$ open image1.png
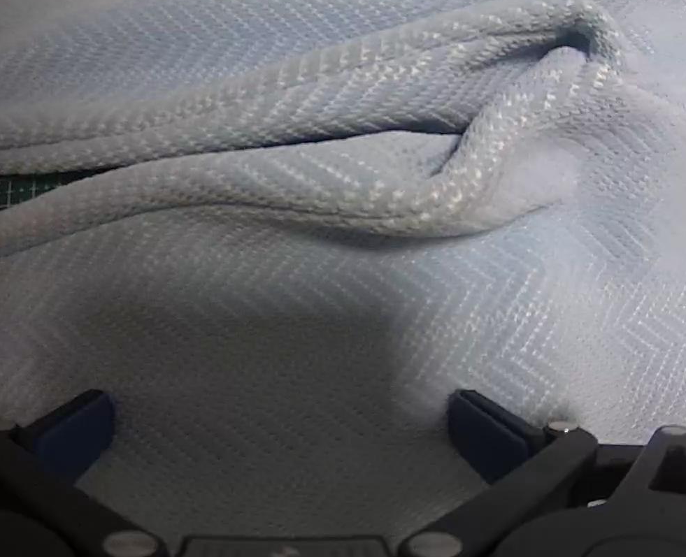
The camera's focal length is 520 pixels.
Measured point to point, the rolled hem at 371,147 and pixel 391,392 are 6 centimetres apart.
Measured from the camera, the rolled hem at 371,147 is 13 centimetres away.
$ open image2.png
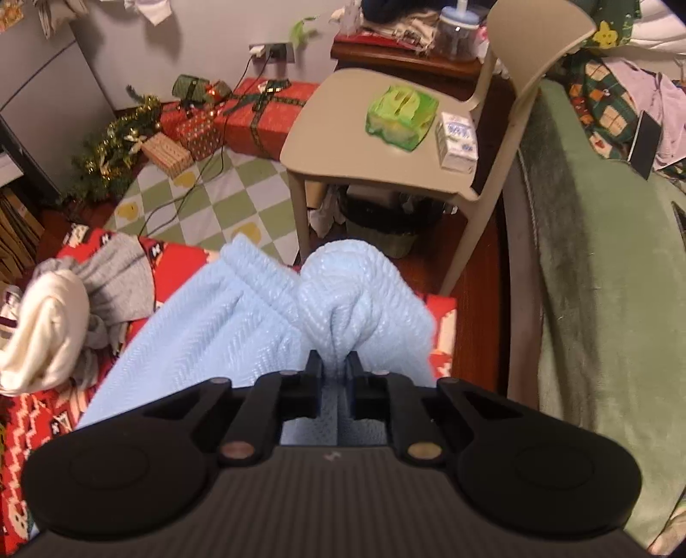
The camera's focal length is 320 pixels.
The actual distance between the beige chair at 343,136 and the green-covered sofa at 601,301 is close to 51 centimetres.
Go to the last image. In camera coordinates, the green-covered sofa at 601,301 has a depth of 36 centimetres.
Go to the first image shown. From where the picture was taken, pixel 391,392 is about 13 centimetres away.
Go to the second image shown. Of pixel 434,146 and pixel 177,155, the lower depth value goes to pixel 434,146.
